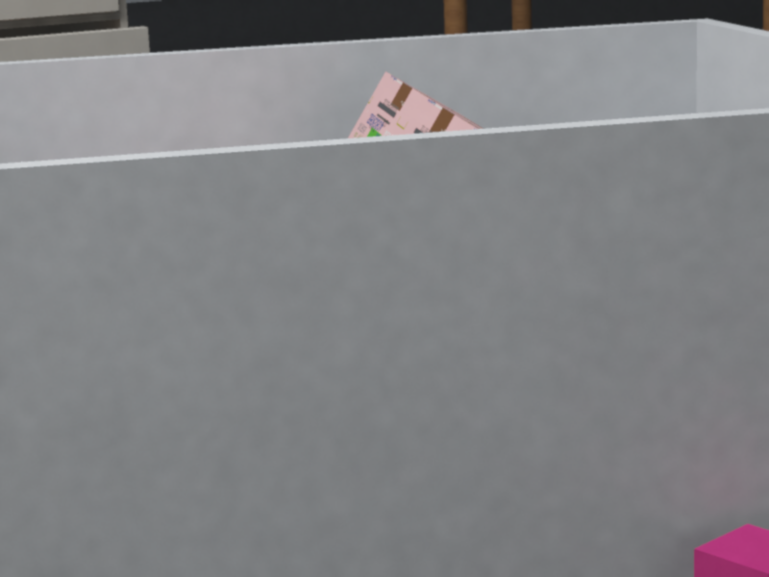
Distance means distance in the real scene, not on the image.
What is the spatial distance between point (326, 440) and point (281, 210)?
0.331ft

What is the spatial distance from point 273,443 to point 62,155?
0.40 meters

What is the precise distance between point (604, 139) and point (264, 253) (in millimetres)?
149

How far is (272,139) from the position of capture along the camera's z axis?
1063mm

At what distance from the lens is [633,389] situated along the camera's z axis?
72.7 cm

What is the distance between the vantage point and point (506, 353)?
0.71m

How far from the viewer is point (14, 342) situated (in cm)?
66.8

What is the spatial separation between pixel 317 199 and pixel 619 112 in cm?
47.0

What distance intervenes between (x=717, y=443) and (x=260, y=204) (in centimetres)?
23.2

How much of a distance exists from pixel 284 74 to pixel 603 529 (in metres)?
0.43

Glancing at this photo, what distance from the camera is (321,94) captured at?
1.06 meters

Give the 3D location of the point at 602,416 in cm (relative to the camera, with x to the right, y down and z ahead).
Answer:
(9.5, 5.6, 72.7)

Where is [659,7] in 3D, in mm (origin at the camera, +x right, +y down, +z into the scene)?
(602, -615, 3661)

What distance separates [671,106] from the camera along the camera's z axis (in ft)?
3.65

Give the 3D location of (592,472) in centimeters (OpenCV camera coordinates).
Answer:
(9.1, 8.1, 73.3)

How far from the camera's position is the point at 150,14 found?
4.01 meters

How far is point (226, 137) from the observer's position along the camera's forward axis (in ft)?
3.46

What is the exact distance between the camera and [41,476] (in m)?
0.68
